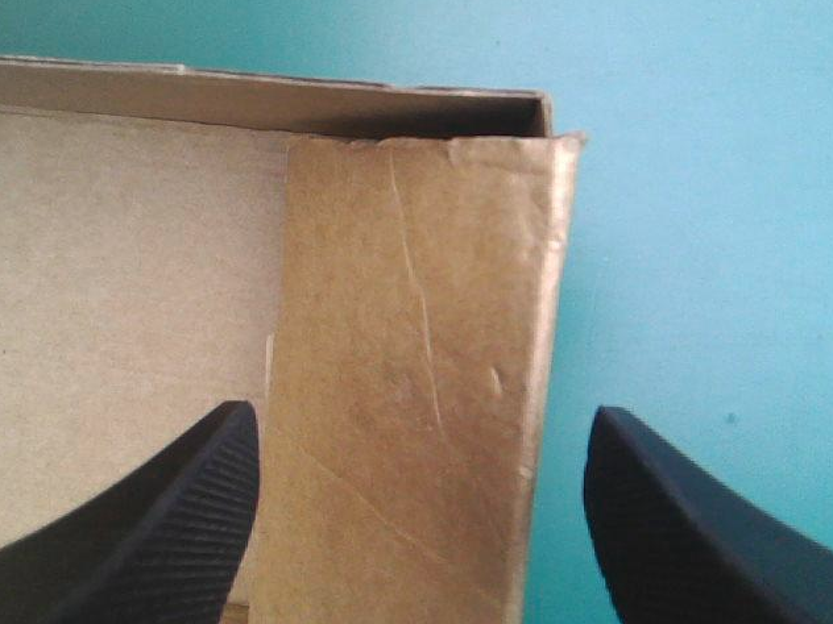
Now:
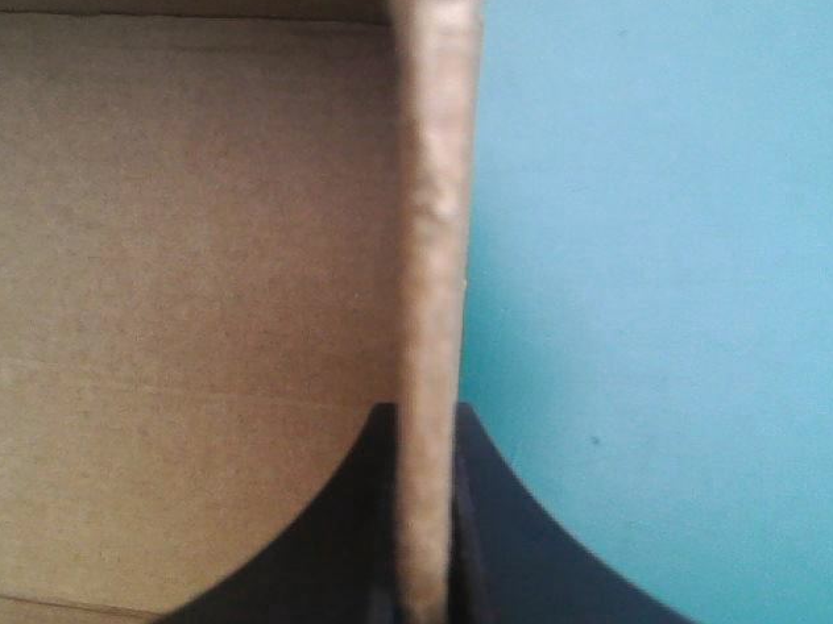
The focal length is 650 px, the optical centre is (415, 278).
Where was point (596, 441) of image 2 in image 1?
[712, 416]
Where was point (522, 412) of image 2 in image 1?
[619, 384]
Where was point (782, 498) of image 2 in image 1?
out of view
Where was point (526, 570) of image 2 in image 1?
on the gripper
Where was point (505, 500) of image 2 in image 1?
on the gripper
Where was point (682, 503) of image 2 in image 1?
[818, 485]
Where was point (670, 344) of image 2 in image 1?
[810, 293]
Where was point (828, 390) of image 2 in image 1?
out of view
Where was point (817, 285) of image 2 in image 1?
out of view
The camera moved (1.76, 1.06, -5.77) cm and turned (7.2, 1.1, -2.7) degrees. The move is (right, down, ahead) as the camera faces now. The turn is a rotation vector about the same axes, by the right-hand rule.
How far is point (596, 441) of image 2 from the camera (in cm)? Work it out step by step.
In image 1: (712, 416)
Lens distortion: small
Without the rotation = (712, 416) rotated by (-7.2, -1.1, 2.7) degrees = (699, 517)
Parallax in x = 699 - 596 = 103 px
Pixels from centre = 699 - 415 = 284 px
Depth = (focal length × move right - pixels from centre × move ahead) / parallax = (650 × 1.76 - 284 × (-5.77)) / 103 = (1144 - (-1638.68)) / 103 = 2782.68 / 103 = 27.0 cm
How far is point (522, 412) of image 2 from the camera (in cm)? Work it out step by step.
In image 1: (619, 384)
Lens distortion: small
Without the rotation = (619, 384) rotated by (-7.2, -1.1, 2.7) degrees = (604, 479)
Parallax in x = 604 - 522 = 82 px
Pixels from centre = 604 - 415 = 189 px
Depth = (focal length × move right - pixels from centre × move ahead) / parallax = (650 × 1.76 - 189 × (-5.77)) / 82 = (1144 - (-1090.53)) / 82 = 2234.53 / 82 = 27.3 cm
